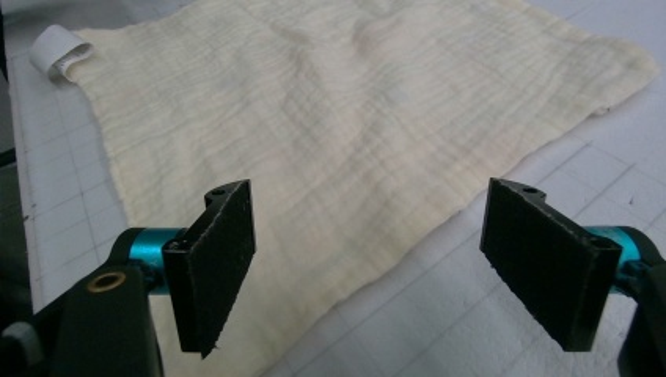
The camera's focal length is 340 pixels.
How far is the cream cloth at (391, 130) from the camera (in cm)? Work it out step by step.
True size ≈ 29.7 cm
Edge pixels: (127, 215), (643, 50)
Size in pixels = √((643 - 127)² + (215 - 50)²) = 542 px
Distance from the camera = focal length × true size / size in pixels = 340 × 29.7 / 542 = 18.6 cm
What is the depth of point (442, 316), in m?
0.12
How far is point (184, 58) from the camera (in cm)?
24.7
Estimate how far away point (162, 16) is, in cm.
29.7
